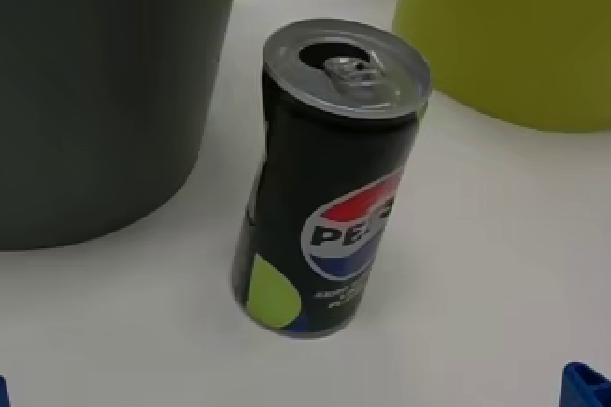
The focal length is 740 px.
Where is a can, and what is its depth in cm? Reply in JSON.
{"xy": [341, 120], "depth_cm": 20.7}
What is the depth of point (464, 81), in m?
0.402
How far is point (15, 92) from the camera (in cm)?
22.9
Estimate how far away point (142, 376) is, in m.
0.249
